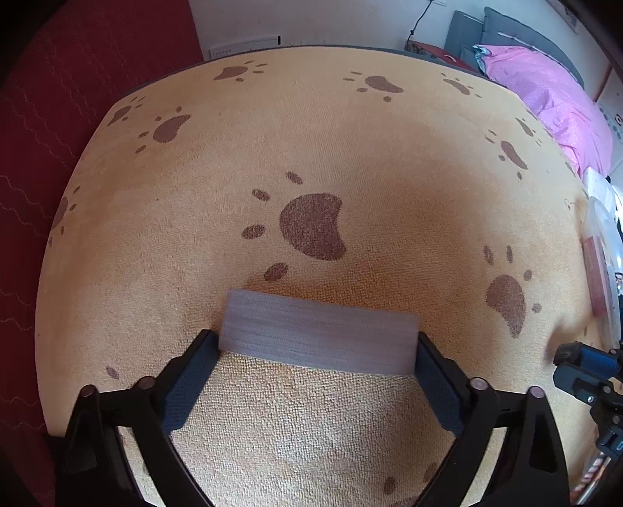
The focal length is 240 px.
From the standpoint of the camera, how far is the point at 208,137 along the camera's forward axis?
0.16 metres

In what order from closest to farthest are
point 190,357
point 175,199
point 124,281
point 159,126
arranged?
point 190,357 → point 124,281 → point 175,199 → point 159,126

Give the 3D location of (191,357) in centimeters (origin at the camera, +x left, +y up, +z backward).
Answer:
(4.9, -3.8, -8.4)

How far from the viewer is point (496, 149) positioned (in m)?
0.17

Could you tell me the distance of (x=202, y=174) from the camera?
0.486 ft

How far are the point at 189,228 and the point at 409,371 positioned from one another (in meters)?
0.14

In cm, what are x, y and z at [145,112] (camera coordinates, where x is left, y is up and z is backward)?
(19.6, 17.8, -18.8)

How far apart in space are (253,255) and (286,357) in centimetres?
5.8

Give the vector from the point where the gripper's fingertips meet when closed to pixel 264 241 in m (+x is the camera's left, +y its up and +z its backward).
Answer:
(0.026, 0.048, 0.000)

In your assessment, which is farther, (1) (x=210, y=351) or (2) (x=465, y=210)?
(2) (x=465, y=210)

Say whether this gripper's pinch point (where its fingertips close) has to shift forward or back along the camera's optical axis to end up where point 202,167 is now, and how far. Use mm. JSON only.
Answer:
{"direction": "forward", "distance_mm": 20}

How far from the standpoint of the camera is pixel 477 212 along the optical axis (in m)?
0.14

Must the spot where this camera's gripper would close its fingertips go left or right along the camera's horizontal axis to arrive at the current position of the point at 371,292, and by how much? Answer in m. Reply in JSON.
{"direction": "right", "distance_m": 0.031}

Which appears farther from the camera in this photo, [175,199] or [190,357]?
[175,199]

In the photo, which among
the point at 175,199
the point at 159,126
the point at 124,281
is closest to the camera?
the point at 124,281

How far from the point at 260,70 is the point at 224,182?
0.18 metres

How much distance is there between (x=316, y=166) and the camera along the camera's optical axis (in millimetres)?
150

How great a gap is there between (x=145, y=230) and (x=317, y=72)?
23.1cm

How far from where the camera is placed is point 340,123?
6.59 inches

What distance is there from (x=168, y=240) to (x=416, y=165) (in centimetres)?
17.8

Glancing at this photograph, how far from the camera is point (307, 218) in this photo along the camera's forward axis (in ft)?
0.45

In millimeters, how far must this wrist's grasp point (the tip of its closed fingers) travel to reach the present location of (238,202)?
86

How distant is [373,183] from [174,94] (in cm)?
25.8

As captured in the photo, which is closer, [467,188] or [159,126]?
[467,188]

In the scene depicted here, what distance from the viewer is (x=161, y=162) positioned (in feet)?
0.51

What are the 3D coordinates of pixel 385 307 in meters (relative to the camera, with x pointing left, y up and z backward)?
(-0.038, -0.022, -0.120)

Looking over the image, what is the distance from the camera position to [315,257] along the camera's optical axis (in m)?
0.13
